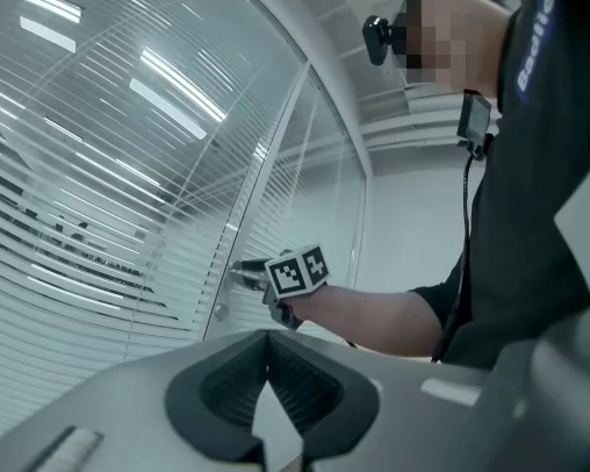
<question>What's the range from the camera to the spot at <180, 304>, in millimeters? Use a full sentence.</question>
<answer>The distance between the lens and the spot at <180, 304> is 276 mm.</answer>
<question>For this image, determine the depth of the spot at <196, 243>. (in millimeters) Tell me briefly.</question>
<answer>The depth at the spot at <196, 243> is 305 mm.</answer>
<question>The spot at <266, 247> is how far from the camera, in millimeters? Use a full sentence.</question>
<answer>Relative to the camera, the spot at <266, 247> sits at a depth of 417 mm.</answer>
